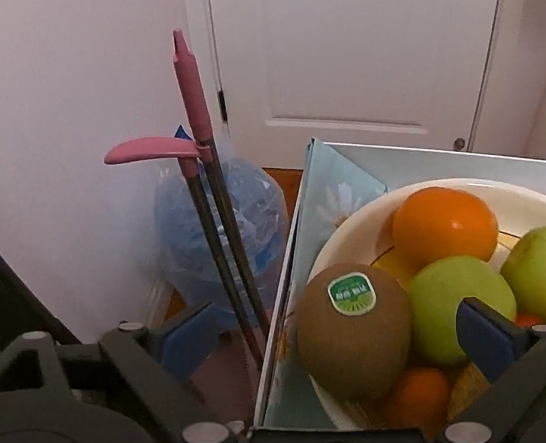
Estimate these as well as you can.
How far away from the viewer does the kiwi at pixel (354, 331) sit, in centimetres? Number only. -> 16.7
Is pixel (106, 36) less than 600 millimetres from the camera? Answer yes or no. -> no
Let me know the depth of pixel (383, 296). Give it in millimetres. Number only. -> 176
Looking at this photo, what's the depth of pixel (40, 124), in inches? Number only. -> 24.9
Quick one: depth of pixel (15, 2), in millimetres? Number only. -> 509
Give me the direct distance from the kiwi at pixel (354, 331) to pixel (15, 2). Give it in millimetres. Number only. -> 643
